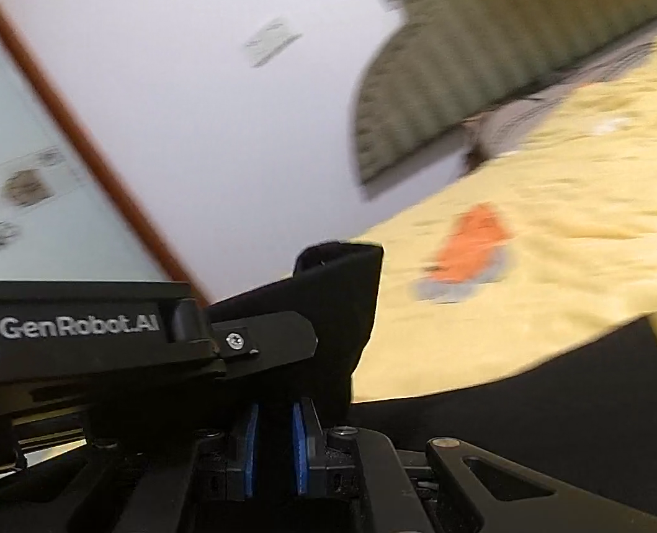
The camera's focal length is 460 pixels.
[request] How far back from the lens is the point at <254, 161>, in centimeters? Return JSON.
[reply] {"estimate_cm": 144.1}
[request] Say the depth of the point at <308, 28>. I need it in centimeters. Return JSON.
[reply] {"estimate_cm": 123.7}
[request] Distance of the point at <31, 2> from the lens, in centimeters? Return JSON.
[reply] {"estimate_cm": 128.9}
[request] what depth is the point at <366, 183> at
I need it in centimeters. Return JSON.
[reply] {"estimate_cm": 139.5}
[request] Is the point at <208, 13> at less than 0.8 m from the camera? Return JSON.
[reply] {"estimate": false}
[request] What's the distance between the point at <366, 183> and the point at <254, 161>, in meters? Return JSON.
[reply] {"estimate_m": 0.365}
